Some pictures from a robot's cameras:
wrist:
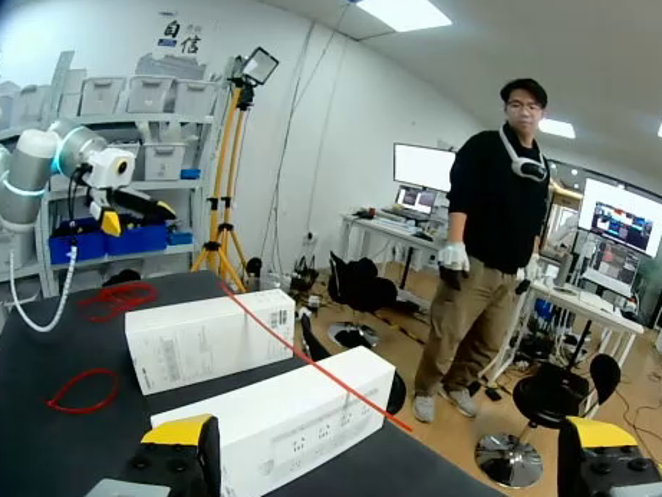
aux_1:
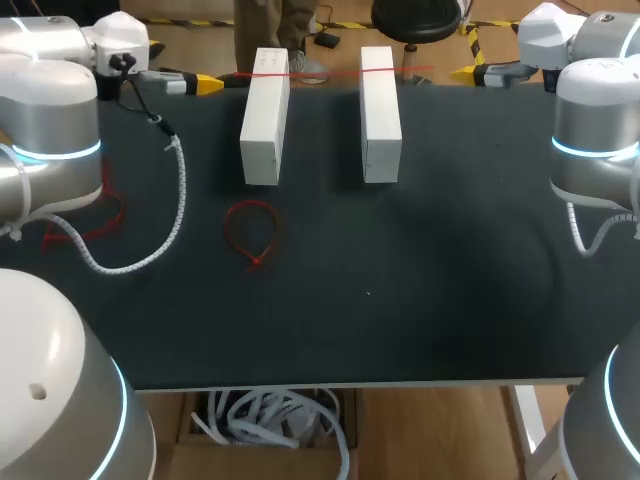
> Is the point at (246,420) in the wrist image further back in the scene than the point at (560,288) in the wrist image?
No.
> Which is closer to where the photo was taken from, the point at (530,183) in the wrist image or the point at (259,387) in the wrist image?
The point at (259,387) in the wrist image.
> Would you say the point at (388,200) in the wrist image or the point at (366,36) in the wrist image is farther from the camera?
The point at (388,200) in the wrist image.
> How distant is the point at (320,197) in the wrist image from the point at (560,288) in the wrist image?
~2.42 m.
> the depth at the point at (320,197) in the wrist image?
~3.19 m.
